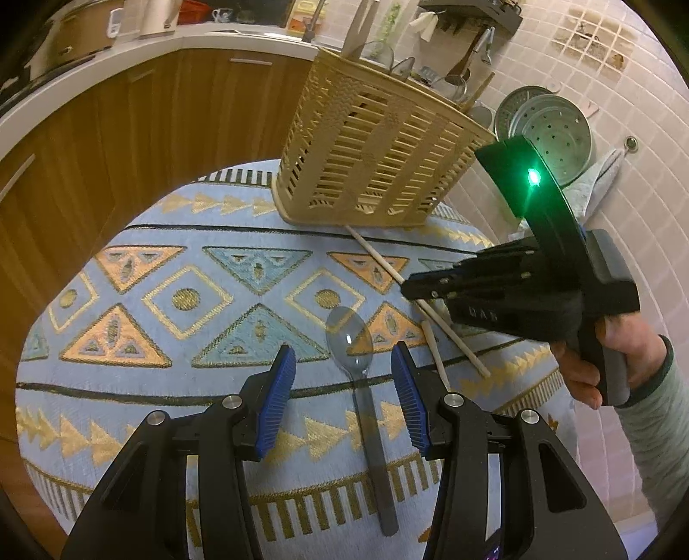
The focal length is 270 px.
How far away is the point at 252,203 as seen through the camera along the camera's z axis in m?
0.226

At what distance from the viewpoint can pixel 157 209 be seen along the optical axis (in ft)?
0.593

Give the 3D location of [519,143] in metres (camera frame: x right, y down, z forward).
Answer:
(0.082, -0.067, 0.091)

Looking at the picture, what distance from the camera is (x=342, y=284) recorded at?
0.215 metres

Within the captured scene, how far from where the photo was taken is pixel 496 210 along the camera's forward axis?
2.269ft

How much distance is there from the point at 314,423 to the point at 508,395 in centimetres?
20.3

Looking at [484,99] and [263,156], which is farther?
[263,156]

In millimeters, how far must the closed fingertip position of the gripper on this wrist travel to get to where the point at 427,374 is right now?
50

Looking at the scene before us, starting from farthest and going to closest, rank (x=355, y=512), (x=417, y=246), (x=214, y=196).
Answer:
(x=417, y=246) → (x=214, y=196) → (x=355, y=512)

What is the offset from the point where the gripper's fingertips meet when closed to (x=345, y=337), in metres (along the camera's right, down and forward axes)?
(0.001, 0.002, 0.058)

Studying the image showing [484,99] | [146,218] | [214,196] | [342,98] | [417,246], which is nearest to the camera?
[342,98]

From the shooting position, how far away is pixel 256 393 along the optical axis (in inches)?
3.22

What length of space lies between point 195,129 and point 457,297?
3.484ft

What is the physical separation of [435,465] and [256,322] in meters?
0.165

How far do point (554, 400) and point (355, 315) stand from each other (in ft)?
1.004

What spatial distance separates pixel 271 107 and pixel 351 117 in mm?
853

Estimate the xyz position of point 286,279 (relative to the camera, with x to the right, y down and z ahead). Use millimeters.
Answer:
(-43, -5, 197)

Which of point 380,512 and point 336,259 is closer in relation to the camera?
point 380,512

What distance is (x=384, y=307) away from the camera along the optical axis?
0.219 metres

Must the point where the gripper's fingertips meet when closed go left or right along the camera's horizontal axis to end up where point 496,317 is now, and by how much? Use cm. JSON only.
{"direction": "right", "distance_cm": 8.2}

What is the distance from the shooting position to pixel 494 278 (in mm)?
150

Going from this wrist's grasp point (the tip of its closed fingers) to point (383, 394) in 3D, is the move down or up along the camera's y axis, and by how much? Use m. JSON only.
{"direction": "down", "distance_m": 0.042}

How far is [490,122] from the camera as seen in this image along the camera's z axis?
190 millimetres

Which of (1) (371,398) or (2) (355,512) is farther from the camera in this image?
(1) (371,398)

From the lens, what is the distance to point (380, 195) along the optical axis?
23.9 centimetres

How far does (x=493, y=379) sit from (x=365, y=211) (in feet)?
0.691

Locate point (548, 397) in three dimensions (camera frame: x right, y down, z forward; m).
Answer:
(0.264, 0.144, 0.244)
